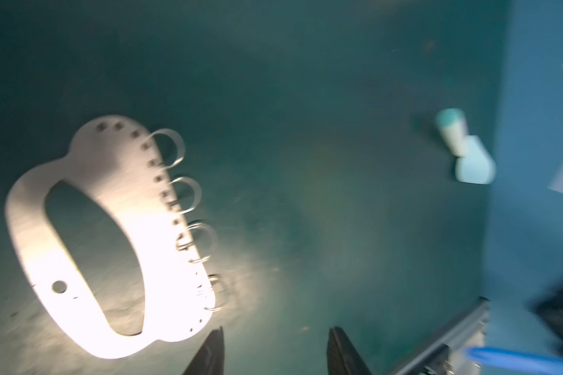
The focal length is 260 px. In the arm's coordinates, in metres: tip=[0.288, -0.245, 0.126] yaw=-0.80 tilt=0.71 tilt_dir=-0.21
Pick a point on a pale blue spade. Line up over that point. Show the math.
Pale blue spade: at (465, 152)
Spot straight below the gripper: (180, 255)
Offset right in the image ≈ 0.435 m
Offset up in the image ≈ 0.079 m
Image right, in the arm's axes = (cos(yaw), sin(yaw)) = (cos(-0.80), sin(-0.80)) = (0.697, -0.717)
Image up, in the arm's axes = (-sin(yaw), cos(yaw)) = (0.717, 0.697)
Move = offset right × image right + offset up × image up = 0.435 × (0.697, -0.717) + 0.079 × (0.717, 0.697) = (0.360, -0.257) m
Target = tip + move = (0.288, -0.245) + (0.360, -0.257) = (0.648, -0.502) m
Distance to move = √(0.360² + (-0.257)²) = 0.442 m
Lined up before the move (within 0.02 m)? 0.442 ≥ 0.02, so no
